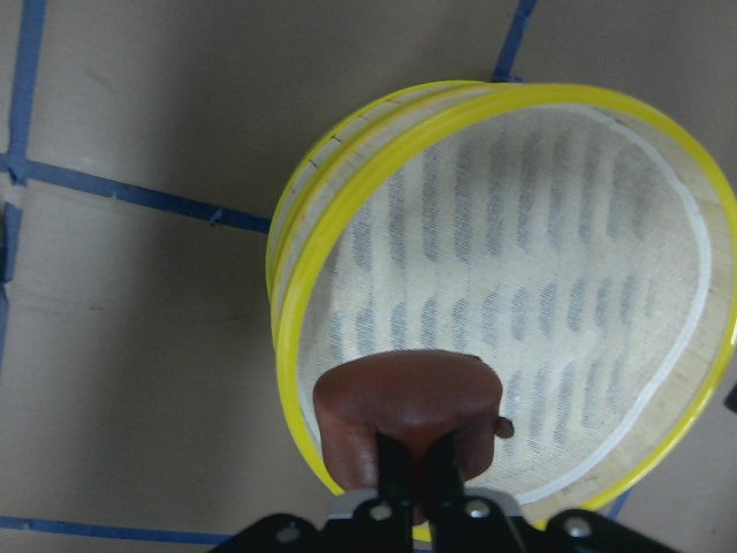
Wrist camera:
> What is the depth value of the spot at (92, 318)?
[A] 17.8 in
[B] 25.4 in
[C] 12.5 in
C
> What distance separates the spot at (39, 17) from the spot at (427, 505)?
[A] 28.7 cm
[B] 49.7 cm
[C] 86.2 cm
A
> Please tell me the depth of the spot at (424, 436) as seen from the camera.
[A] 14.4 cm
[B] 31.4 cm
A
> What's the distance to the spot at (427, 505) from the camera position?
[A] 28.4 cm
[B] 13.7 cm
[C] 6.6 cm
B
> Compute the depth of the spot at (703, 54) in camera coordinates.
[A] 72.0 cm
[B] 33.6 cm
B
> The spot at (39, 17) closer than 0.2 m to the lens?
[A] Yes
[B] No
B
